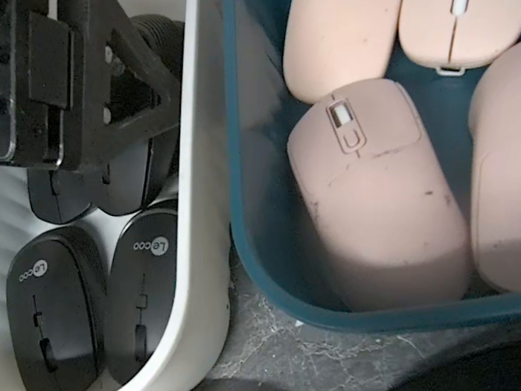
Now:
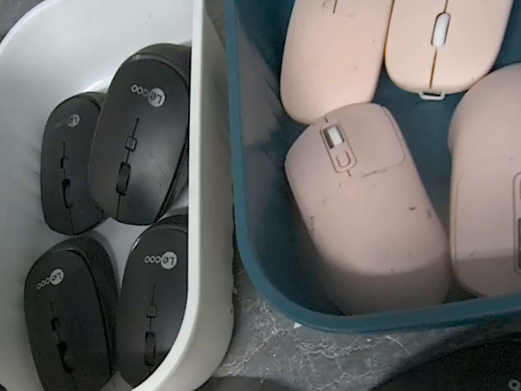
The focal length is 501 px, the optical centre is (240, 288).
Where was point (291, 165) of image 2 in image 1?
[294, 146]
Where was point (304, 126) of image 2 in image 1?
[308, 105]
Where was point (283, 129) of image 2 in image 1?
[286, 109]
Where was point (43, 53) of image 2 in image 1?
hidden
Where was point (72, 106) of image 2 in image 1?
hidden
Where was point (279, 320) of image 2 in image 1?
[279, 317]
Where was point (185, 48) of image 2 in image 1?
[178, 19]
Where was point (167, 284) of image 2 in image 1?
[158, 273]
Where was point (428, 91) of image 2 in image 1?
[446, 66]
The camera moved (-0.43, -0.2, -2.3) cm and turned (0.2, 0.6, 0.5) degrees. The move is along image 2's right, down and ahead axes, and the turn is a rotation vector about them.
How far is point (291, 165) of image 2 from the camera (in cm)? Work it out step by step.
In image 1: (294, 146)
Lens distortion: small, but non-square pixels can throw off triangulation
Estimated depth: about 25.9 cm
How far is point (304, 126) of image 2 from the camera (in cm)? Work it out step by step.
In image 1: (308, 105)
Lens distortion: small, but non-square pixels can throw off triangulation
Estimated depth: about 28.9 cm
